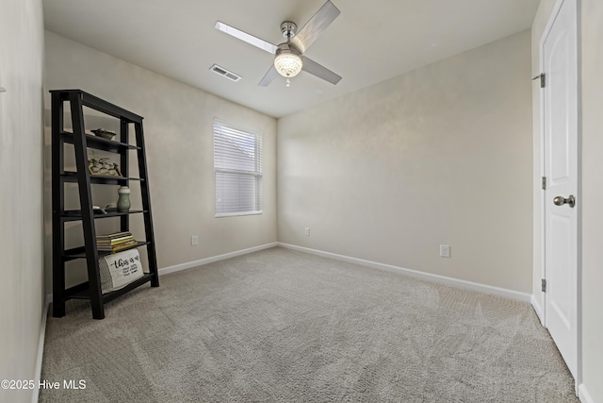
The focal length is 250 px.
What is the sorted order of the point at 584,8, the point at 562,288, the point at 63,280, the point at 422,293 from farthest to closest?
the point at 422,293 → the point at 63,280 → the point at 562,288 → the point at 584,8

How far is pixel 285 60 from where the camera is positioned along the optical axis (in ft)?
6.51

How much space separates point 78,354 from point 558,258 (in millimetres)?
3095

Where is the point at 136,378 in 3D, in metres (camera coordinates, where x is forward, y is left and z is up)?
(1.34, 0.89, -0.95)

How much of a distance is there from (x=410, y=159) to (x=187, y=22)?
104 inches

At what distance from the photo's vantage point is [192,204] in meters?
3.38

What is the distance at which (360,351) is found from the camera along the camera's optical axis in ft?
5.16

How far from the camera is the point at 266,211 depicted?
446 cm

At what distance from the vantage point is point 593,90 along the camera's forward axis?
1.15 meters

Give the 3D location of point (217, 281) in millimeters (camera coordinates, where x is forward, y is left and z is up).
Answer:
(2822, 954, -906)

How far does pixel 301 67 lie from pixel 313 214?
236cm

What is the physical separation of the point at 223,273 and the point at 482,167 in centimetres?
309

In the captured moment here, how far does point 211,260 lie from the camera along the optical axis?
140 inches

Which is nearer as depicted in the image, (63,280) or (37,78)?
(37,78)

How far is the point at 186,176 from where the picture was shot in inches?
130

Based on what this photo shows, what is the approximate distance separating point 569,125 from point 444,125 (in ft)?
4.40

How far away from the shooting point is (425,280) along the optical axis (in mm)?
2832

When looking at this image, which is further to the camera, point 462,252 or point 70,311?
point 462,252

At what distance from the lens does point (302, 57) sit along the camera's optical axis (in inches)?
82.2

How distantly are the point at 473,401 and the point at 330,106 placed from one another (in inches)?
139

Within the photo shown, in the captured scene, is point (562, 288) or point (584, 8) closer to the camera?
point (584, 8)

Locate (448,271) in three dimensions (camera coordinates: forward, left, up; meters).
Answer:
(2.70, -1.60, -0.76)

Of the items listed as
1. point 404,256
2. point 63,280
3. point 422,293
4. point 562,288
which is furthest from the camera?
point 404,256
